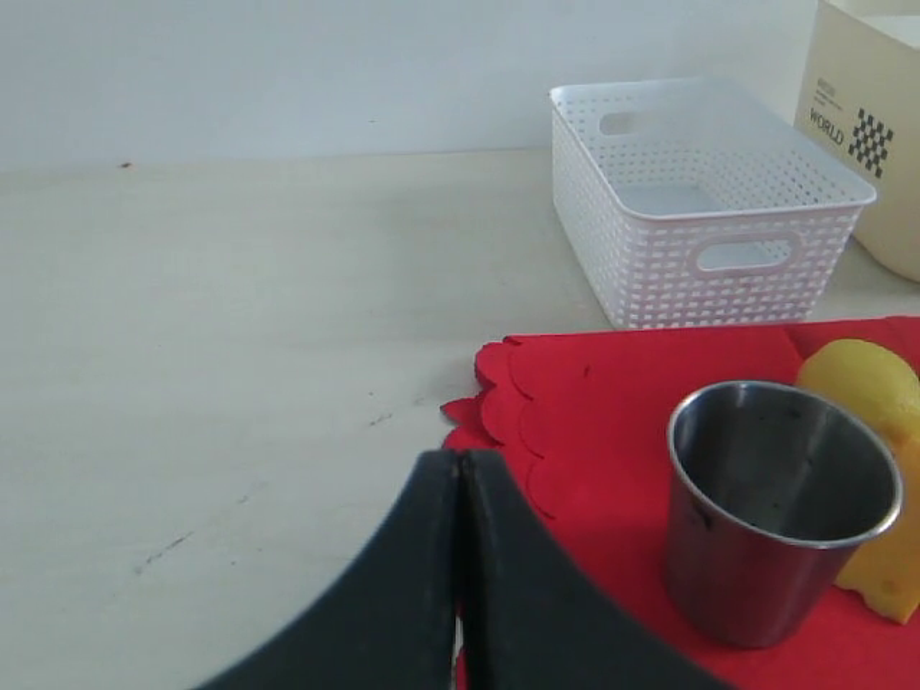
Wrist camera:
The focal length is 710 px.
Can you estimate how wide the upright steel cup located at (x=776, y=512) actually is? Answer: About 9.8 centimeters.
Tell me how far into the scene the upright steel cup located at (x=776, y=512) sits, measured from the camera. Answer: About 29.7 centimeters.
